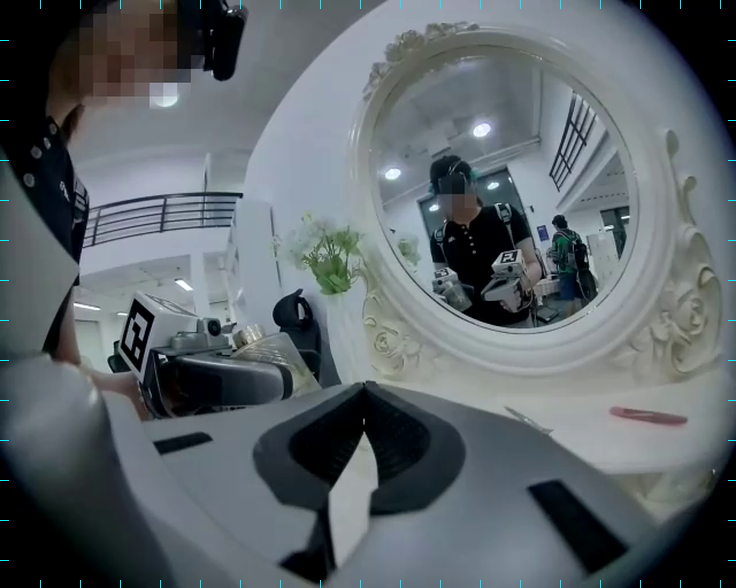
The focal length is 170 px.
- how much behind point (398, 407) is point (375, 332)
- The gap is 0.284 m.
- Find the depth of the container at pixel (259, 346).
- The depth is 0.119 m.
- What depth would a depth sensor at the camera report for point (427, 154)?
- That's 0.270 m.
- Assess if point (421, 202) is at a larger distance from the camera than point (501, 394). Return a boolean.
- True
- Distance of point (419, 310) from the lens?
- Estimated at 0.278 m.
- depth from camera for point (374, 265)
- Looks like 0.331 m.
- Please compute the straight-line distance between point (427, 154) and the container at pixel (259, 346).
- Straight line: 0.399 m.
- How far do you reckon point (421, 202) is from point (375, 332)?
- Just about 0.276 m.
